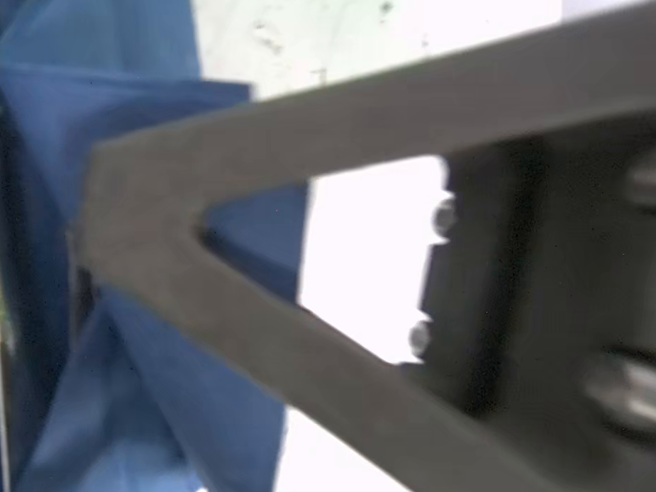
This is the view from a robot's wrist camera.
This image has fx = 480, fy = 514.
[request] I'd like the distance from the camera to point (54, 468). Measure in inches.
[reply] 3.8
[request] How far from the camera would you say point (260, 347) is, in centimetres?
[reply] 5.7
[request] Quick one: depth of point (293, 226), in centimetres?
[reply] 6.3
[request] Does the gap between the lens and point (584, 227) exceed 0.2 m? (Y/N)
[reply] N
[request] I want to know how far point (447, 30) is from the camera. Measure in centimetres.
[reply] 29.3
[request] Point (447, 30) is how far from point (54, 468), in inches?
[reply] 11.0
